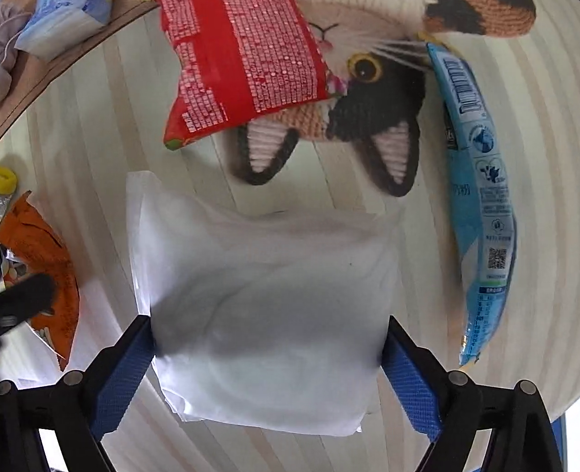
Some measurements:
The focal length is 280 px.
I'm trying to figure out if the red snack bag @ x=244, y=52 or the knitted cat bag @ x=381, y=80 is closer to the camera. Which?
The red snack bag
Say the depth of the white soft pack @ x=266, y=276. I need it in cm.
~9.9 cm
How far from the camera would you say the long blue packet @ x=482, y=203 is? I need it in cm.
~10.1 cm
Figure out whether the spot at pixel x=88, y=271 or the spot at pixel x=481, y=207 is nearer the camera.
The spot at pixel x=481, y=207
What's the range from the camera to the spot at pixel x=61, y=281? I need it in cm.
~12.3 cm
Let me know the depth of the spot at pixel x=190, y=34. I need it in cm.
~8.8 cm
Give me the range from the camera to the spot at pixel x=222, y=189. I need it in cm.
~12.8 cm
